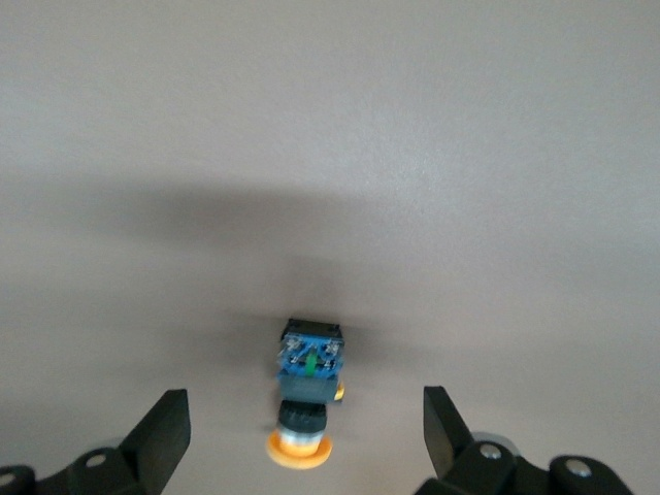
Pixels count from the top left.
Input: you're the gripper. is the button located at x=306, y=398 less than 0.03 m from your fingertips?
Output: nope
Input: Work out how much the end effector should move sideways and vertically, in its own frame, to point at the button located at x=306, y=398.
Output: left by 0.003 m and down by 0.030 m
